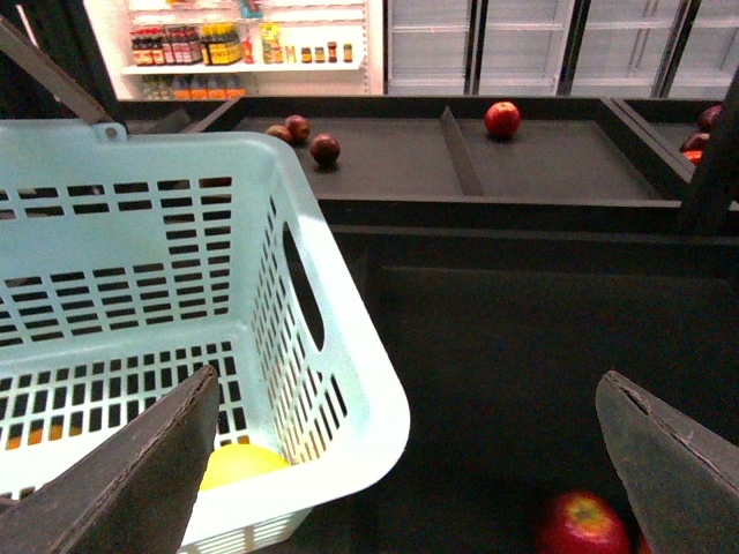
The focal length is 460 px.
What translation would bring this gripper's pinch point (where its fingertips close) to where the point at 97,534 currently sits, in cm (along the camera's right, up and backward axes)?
(-4.5, -1.2, 3.8)

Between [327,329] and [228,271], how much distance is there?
20.4 centimetres

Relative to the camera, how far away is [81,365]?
1.346 ft

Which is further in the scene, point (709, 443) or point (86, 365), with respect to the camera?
point (86, 365)

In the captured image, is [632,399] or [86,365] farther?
[86,365]

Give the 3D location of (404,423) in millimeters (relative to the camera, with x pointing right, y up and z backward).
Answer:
(15, -59, -194)

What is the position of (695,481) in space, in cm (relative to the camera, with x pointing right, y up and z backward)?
(5.3, -3.2, -7.4)

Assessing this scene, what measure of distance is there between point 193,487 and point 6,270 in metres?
0.360

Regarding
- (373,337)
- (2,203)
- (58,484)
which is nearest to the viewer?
(58,484)

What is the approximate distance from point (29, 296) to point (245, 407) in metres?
0.199

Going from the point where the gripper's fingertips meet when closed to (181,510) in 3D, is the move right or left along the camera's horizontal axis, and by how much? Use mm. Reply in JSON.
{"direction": "left", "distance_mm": 43}

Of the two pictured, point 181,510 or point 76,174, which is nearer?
point 181,510

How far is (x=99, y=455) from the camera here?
7.1 cm

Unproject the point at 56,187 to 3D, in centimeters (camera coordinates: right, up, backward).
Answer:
(-22.5, 6.8, -32.7)

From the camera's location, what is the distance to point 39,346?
39.9 cm

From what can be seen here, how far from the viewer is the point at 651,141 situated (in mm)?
1067

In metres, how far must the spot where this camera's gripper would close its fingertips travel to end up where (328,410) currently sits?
0.167

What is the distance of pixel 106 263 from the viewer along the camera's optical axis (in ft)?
1.223

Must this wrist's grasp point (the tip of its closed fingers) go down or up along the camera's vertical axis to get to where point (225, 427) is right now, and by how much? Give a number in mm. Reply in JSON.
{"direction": "down", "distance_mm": 99}

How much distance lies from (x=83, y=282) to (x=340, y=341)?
0.866 feet

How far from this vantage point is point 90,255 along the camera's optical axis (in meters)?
0.365

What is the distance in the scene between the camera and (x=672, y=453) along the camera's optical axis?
3.07 inches

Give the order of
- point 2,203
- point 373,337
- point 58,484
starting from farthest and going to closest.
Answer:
point 2,203 → point 373,337 → point 58,484

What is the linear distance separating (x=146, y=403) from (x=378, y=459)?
29.1cm

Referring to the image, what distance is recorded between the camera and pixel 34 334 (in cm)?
38.9

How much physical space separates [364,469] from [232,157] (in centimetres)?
27.0

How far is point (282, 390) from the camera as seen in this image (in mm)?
352
